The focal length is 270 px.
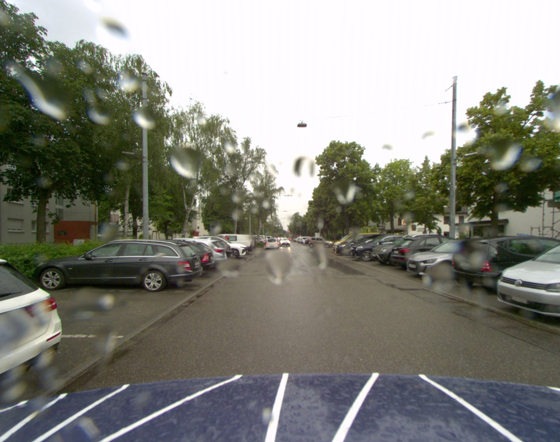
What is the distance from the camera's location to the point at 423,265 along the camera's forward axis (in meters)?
9.52

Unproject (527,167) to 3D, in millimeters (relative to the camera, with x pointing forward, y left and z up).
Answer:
(16211, -15188, 3232)

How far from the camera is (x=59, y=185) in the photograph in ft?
63.4

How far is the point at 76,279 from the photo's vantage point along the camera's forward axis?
24.1 feet

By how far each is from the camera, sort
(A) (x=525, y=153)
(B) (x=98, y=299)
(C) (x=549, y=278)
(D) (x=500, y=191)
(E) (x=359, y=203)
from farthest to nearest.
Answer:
(E) (x=359, y=203)
(D) (x=500, y=191)
(A) (x=525, y=153)
(B) (x=98, y=299)
(C) (x=549, y=278)

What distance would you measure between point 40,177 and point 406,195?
32.1 m

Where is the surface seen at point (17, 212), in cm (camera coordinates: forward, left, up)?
(2532, 2417, 74)

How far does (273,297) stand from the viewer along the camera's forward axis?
740cm

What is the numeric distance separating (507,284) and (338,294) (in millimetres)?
3834

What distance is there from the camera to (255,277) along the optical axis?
1101cm

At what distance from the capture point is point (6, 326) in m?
2.44

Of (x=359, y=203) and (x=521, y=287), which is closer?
(x=521, y=287)

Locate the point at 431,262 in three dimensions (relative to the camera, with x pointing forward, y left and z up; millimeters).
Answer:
(9416, -5523, -1503)

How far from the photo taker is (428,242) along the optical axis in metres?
12.7

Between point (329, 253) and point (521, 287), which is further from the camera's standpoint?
point (329, 253)

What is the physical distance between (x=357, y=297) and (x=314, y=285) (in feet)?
6.33

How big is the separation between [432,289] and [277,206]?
32221mm

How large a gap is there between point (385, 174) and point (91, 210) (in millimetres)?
37892

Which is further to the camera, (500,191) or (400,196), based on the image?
(400,196)

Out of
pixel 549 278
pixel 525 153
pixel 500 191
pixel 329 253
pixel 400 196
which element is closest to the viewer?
pixel 549 278

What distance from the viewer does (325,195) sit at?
106ft

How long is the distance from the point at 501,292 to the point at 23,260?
12.1 metres

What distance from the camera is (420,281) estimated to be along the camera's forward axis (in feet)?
32.3
